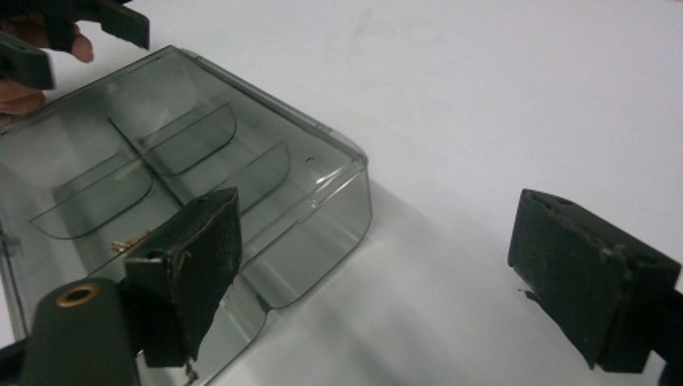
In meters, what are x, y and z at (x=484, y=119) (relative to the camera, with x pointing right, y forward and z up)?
(0.086, 0.209, 0.044)

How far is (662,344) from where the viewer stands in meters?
0.062

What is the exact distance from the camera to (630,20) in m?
0.257

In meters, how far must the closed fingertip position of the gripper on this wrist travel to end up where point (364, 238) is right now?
0.055

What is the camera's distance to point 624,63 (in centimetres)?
22.5

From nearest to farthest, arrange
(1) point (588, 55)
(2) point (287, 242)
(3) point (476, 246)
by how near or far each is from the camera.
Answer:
(2) point (287, 242) → (3) point (476, 246) → (1) point (588, 55)

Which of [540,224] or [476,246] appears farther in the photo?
[476,246]

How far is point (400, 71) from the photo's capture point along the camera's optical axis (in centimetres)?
25.7

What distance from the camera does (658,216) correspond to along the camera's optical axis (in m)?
0.151

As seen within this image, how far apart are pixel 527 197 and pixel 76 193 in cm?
25.2

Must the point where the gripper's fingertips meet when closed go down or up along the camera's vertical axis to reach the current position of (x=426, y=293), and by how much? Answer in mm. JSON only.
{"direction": "down", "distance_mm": 33}

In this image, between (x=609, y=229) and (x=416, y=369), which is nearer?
(x=609, y=229)

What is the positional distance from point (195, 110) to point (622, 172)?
0.268 metres

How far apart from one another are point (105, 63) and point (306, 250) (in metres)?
0.351

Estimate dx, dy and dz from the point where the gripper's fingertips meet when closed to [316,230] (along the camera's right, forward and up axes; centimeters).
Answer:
(-1.8, 2.1, -0.6)

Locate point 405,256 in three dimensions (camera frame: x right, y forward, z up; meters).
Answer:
(0.029, 0.156, -0.028)

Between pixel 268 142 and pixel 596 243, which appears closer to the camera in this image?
pixel 596 243

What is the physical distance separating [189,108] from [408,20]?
203mm

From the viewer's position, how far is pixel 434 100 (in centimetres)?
22.9

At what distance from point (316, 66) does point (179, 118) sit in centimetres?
11.3

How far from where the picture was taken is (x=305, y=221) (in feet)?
0.408

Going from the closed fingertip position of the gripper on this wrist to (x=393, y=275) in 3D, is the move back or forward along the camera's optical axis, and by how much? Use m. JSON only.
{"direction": "forward", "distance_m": 0.039}

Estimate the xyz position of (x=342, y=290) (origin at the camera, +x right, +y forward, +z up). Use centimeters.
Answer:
(0.1, 15.1, -4.2)

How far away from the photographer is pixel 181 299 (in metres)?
0.064

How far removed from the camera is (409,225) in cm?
16.7

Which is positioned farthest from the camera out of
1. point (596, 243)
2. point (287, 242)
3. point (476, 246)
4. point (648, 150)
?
point (648, 150)

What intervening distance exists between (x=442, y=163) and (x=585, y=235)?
0.401 feet
